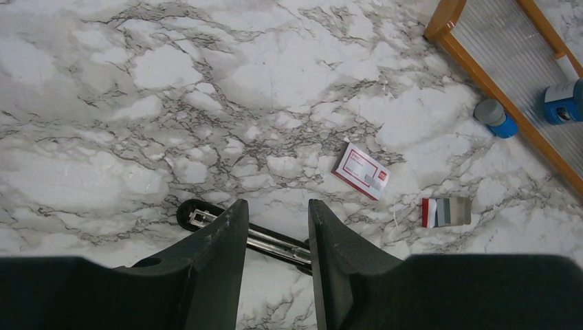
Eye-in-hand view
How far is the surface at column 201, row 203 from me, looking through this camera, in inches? 10.1 in
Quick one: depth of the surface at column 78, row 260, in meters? 0.035 m
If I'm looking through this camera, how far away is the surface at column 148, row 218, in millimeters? 263 mm
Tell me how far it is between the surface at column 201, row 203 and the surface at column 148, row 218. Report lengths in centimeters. 5.2 cm
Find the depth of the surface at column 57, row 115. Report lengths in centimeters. 23.8 cm
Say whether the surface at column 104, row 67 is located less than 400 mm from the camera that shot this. Yep
